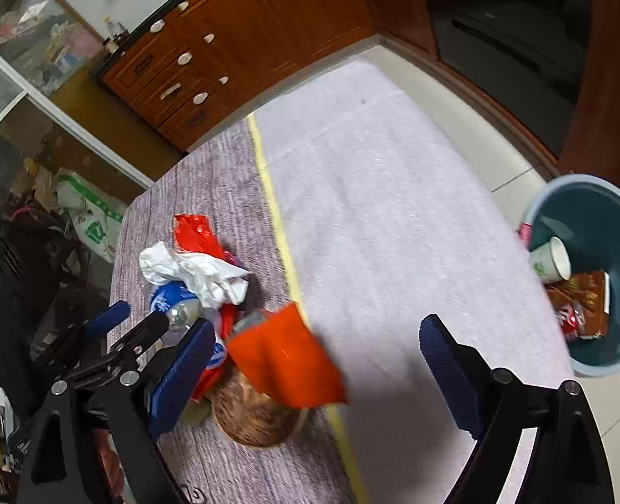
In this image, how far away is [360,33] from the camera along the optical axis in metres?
1.08

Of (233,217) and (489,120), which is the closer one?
(233,217)

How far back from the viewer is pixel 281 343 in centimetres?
16.8

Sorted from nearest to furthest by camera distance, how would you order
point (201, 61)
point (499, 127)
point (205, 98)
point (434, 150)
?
point (434, 150), point (499, 127), point (201, 61), point (205, 98)

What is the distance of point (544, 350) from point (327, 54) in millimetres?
1479

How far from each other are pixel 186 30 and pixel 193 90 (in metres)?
0.32

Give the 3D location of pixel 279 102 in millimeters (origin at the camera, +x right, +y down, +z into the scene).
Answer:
(-52, -244, 409)

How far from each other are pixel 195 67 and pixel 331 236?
1.25 m

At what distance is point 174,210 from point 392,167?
1.112 feet

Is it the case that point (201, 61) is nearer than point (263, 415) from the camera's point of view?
No

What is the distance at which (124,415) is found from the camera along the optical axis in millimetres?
53

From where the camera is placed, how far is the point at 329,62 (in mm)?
1203

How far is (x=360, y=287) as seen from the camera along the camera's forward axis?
0.24m

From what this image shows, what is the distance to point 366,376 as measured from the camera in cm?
20.5

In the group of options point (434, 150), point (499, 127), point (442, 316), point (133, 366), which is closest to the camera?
point (133, 366)

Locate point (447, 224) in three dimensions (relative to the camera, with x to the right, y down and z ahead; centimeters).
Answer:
(12.0, -2.3, 22.3)

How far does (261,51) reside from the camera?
3.468ft

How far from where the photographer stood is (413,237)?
0.23 meters

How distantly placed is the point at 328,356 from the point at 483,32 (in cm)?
85.3

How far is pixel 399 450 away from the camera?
0.17m

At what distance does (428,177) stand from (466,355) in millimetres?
210

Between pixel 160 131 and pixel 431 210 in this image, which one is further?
pixel 160 131

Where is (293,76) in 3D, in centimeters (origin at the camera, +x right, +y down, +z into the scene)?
(-9.2, -89.5, 122.6)
